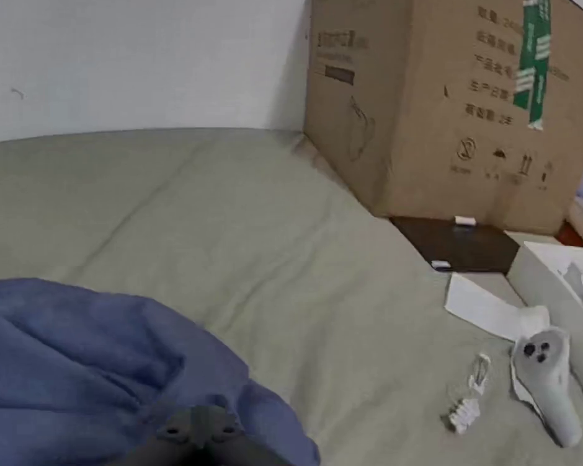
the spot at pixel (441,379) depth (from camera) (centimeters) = 30.7
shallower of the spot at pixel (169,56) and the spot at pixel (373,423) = spot at pixel (373,423)
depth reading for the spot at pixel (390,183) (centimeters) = 59.0
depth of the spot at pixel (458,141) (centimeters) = 56.5
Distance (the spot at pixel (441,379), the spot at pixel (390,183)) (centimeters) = 35.8
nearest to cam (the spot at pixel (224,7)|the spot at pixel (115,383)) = spot at pixel (115,383)
